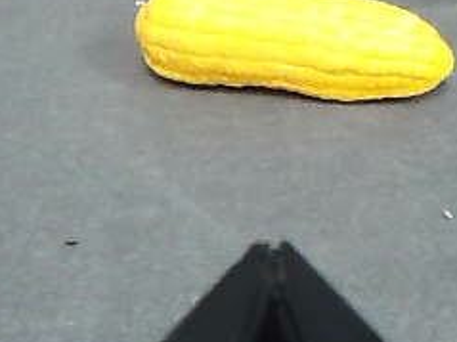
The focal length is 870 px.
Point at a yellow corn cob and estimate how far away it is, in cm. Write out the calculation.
Location: (211, 29)
Edge pixels: (136, 21), (451, 57)
Size in the image = √((451 - 136)² + (57 - 21)²) = 317 px
Physical size ≈ 13.4 cm
Distance = focal length × physical size / size in the image = 870 × 13.4 / 317 = 36.8 cm
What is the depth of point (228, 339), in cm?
9.7
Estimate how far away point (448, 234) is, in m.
0.300
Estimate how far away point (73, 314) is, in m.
0.274
